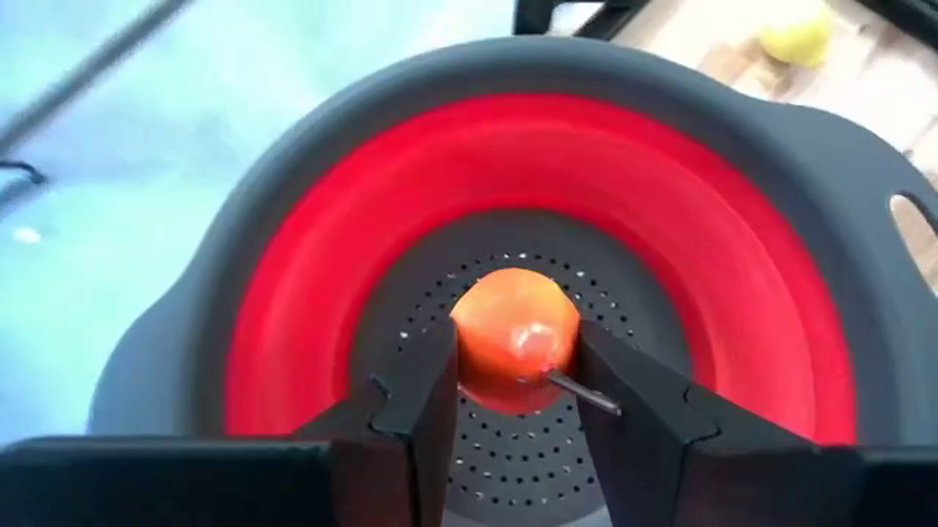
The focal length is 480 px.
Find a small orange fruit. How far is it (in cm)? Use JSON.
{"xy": [513, 330], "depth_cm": 9.3}
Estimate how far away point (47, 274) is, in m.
1.278
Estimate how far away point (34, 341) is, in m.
1.237
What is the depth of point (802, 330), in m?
0.144
